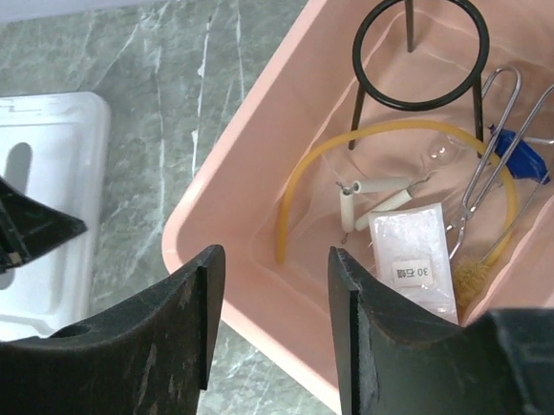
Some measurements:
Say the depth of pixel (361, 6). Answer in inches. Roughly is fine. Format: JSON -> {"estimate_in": 11}
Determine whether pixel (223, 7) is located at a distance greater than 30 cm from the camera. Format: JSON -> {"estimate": true}
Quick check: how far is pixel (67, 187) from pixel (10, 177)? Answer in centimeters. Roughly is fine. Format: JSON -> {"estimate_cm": 8}
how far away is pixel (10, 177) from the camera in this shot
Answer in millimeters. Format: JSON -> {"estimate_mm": 506}
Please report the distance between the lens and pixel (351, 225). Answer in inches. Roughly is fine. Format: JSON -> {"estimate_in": 14}
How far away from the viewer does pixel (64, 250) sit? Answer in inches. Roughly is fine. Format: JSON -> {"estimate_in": 19}
